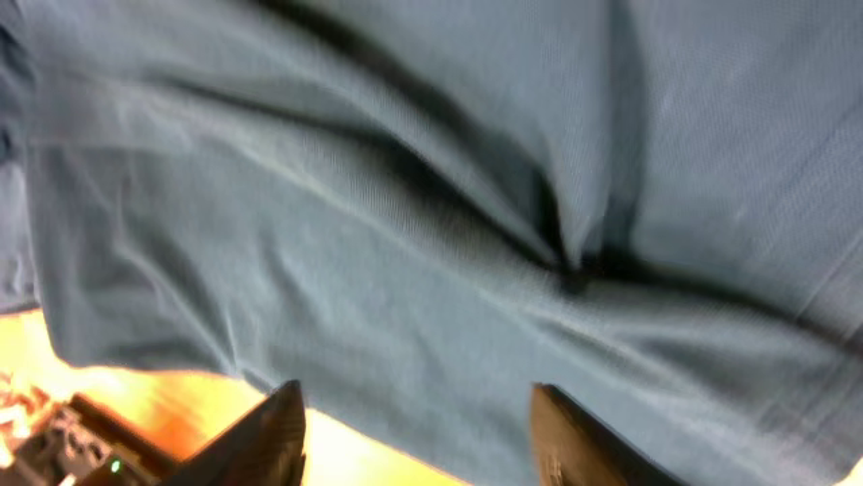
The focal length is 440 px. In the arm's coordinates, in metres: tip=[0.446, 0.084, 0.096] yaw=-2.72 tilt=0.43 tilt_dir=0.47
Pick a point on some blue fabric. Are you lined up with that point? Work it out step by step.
Blue fabric: pixel (445, 203)
Going straight down, the gripper lands at: (532, 228)
Offset right in the image ≈ -0.039 m
Offset up in the image ≈ 0.004 m
Image right, in the arm's axes = (cos(yaw), sin(yaw)) = (cos(-2.72), sin(-2.72)) = (-0.912, -0.409)
Image up, in the arm's axes = (-sin(yaw), cos(yaw)) = (0.409, -0.912)
Move = offset right · image right + offset up · image up = -0.039 · (-0.912, -0.409) + 0.004 · (0.409, -0.912) = (0.037, 0.012) m
Goal = tip + move = (0.446, 0.084) + (0.037, 0.012) = (0.483, 0.096) m
Length of the move = √(0.037² + 0.012²) = 0.039 m
Lined up (within 0.02 m)? 0.039 ≥ 0.02, so no
